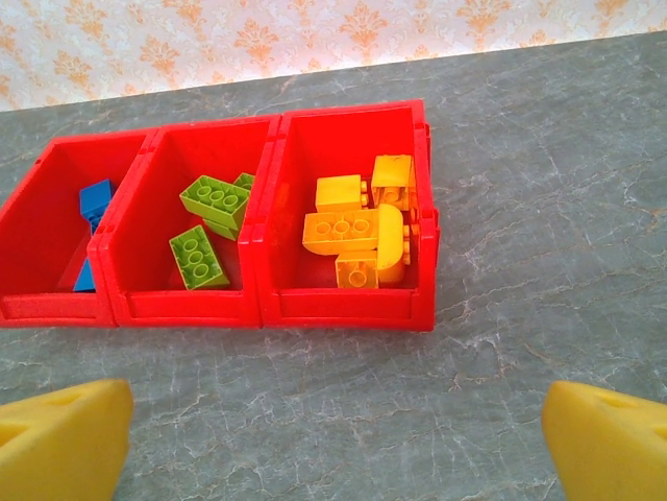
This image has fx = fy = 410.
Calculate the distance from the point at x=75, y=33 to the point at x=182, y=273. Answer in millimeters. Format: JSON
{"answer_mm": 439}
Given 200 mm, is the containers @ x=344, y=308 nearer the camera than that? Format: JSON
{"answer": false}
